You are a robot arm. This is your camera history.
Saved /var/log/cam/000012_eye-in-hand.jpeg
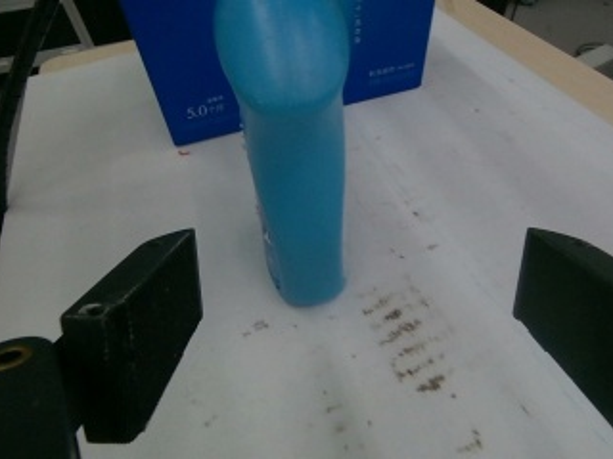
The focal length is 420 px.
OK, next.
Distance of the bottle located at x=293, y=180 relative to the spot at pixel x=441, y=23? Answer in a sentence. The actual distance between the spot at pixel x=441, y=23 and the bottle located at x=293, y=180 is close to 43.7 centimeters.
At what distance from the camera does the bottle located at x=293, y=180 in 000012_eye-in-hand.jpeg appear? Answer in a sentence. The bottle located at x=293, y=180 in 000012_eye-in-hand.jpeg appears at a camera distance of 17.9 centimeters.
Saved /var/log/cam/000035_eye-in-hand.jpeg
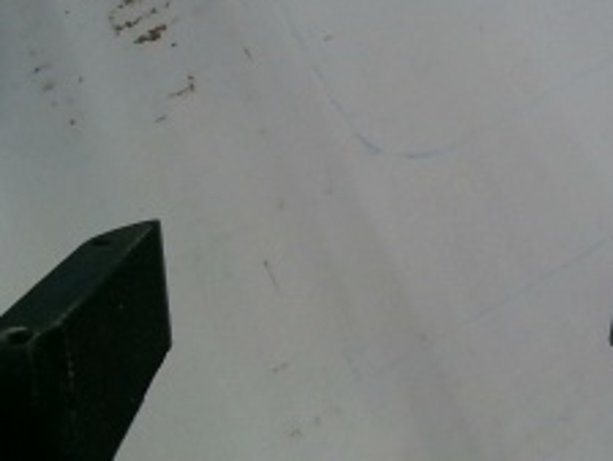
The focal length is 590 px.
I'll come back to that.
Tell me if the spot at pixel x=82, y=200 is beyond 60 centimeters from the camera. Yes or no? No.
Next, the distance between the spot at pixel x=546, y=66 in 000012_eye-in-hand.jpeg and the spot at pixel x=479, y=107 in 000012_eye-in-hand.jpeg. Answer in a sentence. The vector from the spot at pixel x=546, y=66 in 000012_eye-in-hand.jpeg to the spot at pixel x=479, y=107 in 000012_eye-in-hand.jpeg has a length of 15.3 centimeters.
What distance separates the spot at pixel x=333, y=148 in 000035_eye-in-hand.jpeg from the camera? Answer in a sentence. The spot at pixel x=333, y=148 in 000035_eye-in-hand.jpeg has a depth from the camera of 27.2 centimeters.
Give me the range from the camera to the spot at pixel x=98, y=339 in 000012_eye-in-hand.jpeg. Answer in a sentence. The camera depth at the spot at pixel x=98, y=339 in 000012_eye-in-hand.jpeg is 6.6 centimeters.
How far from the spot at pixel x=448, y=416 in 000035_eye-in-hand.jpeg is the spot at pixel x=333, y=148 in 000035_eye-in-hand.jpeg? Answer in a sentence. Between the spot at pixel x=333, y=148 in 000035_eye-in-hand.jpeg and the spot at pixel x=448, y=416 in 000035_eye-in-hand.jpeg, the distance is 12.7 centimeters.
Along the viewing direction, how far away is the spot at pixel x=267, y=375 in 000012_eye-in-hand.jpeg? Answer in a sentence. The spot at pixel x=267, y=375 in 000012_eye-in-hand.jpeg lies at roughly 23.1 centimeters from the camera.
